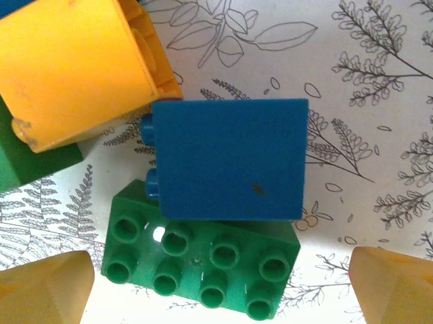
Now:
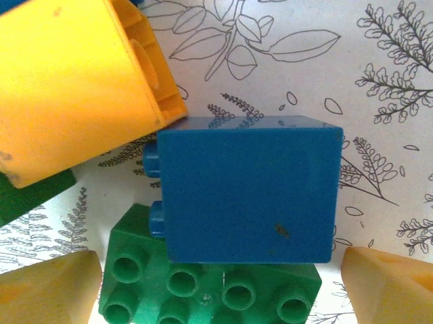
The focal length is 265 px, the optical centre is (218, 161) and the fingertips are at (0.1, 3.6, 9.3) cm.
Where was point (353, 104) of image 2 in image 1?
[330, 88]
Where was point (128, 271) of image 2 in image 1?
[128, 233]
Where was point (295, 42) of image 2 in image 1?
[277, 33]
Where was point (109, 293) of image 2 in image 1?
[111, 254]
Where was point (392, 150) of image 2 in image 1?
[366, 131]
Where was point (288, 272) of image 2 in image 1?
[269, 237]
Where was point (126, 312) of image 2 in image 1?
[125, 272]
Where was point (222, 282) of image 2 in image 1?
[211, 245]
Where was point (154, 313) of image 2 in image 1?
[150, 274]
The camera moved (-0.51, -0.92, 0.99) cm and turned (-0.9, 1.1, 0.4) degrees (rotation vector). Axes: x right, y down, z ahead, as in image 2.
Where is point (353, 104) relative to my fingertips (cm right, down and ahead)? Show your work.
Same point in image 1: (330, 88)
Lens distortion: small
Corrected for the turn = (330, 88) rotated by (0.9, -1.1, -0.4) degrees = (324, 83)
Parallax in x = 324 - 353 = -29 px
Pixels from centre = 324 - 218 = 106 px
Depth = (focal length * move right - pixels from centre * move ahead) / parallax = (265 * (-0.51) - 106 * 0.99) / (-29) = (-135.15 - 104.94) / (-29) = -240.09 / (-29) = 8.3 cm
Right of the camera = (x - centre x) * depth / focal length = (353 - 218) * 8.3 / 265 = 4.2 cm
Down from the camera = (y - centre y) * depth / focal length = (104 - 161) * 8.3 / 265 = -1.8 cm
Offset = (right, down, depth) - fingertips = (4.2, -1.8, 8.3) - (0.1, 3.6, 9.3) = (4.1, -5.4, -1.0) cm
Is that point where the fingertips would close? no
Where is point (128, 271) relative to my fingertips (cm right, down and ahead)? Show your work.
Same point in image 1: (128, 233)
Lens distortion: small
Corrected for the turn = (128, 233) rotated by (0.9, -1.1, -0.4) degrees = (123, 230)
Parallax in y = 230 - 271 = -41 px
Pixels from centre = 230 - 161 = 69 px
Depth = (focal length * move down - pixels from centre * move ahead) / parallax = (265 * (-0.92) - 69 * 0.99) / (-41) = (-243.8 - 68.31) / (-41) = -312.11 / (-41) = 7.6 cm
Right of the camera = (x - centre x) * depth / focal length = (128 - 218) * 7.6 / 265 = -2.6 cm
Down from the camera = (y - centre y) * depth / focal length = (271 - 161) * 7.6 / 265 = 3.2 cm
Offset = (right, down, depth) - fingertips = (-2.6, 3.2, 7.6) - (0.1, 3.6, 9.3) = (-2.7, -0.4, -1.7) cm
Is that point where the fingertips would close? maybe
